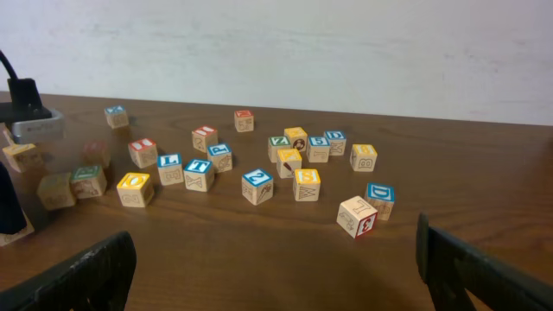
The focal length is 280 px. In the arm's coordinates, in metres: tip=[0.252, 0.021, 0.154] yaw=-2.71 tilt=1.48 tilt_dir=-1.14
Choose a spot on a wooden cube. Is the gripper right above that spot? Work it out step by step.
Wooden cube: pixel (356, 218)
Going straight down, the gripper lands: below the image
Offset right in the image ≈ 0.088 m
Offset up in the image ≈ 0.163 m
Image right, in the arm's axes = (cos(yaw), sin(yaw)) = (cos(-2.71), sin(-2.71)) = (-0.908, -0.418)
Image up, in the arm's axes = (-sin(yaw), cos(yaw)) = (0.418, -0.908)
Move = offset right * image right + offset up * image up = 0.088 * (-0.908, -0.418) + 0.163 * (0.418, -0.908) = (-0.012, -0.185) m
Goal = tip + move = (0.252, 0.021) + (-0.012, -0.185) = (0.240, -0.164) m
Distance to move = sqrt((-0.012)^2 + (-0.185)^2) = 0.185 m
Lined up (within 0.02 m)? 0.185 >= 0.02, so no
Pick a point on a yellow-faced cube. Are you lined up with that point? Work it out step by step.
Yellow-faced cube: pixel (364, 152)
Going straight down, the gripper lands: below the image
Offset right in the image ≈ 0.129 m
Offset up in the image ≈ 0.292 m
Image right, in the arm's axes = (cos(yaw), sin(yaw)) = (cos(-2.71), sin(-2.71)) = (-0.908, -0.418)
Image up, in the arm's axes = (-sin(yaw), cos(yaw)) = (0.418, -0.908)
Move = offset right * image right + offset up * image up = 0.129 * (-0.908, -0.418) + 0.292 * (0.418, -0.908) = (0.005, -0.319) m
Goal = tip + move = (0.252, 0.021) + (0.005, -0.319) = (0.257, -0.298) m
Distance to move = sqrt(0.005^2 + (-0.319)^2) = 0.319 m
Lined up (within 0.02 m)? 0.319 >= 0.02, so no
